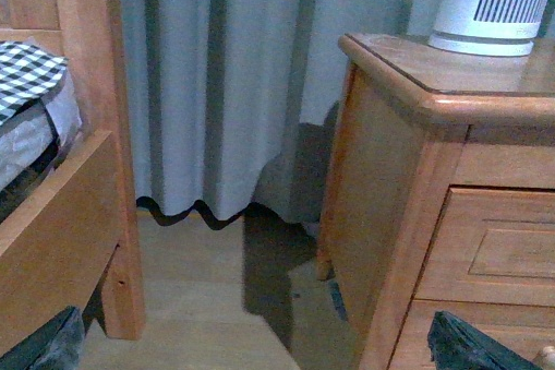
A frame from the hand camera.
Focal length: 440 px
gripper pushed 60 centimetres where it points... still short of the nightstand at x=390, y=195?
Nope.
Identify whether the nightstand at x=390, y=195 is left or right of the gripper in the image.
Right.
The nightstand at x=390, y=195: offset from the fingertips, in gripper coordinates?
Right: 18.8 centimetres, then down: 13.6 centimetres, then forward: 36.4 centimetres.
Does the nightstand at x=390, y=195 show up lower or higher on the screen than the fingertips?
Higher.
